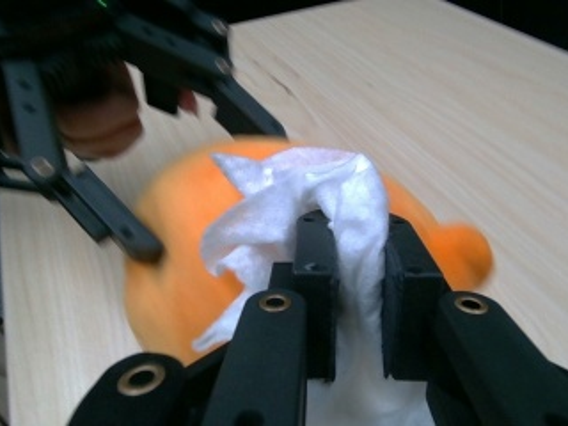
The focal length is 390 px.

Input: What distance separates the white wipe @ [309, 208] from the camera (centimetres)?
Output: around 10.4 cm
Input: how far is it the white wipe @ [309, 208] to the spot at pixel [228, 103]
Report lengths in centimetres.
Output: around 8.7 cm
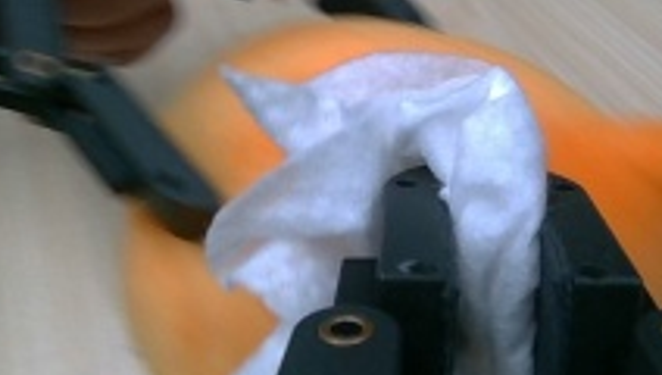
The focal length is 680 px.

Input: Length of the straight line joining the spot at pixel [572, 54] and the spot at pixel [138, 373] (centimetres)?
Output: around 22.7 cm
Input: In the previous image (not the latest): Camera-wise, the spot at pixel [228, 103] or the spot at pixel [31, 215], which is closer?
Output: the spot at pixel [228, 103]
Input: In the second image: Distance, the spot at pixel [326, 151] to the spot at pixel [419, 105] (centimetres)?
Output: around 1.7 cm
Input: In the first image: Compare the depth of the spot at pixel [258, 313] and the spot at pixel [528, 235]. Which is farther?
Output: the spot at pixel [528, 235]
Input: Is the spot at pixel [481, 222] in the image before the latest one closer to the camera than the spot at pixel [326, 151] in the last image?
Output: no
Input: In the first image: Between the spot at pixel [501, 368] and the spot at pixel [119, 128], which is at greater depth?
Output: the spot at pixel [119, 128]
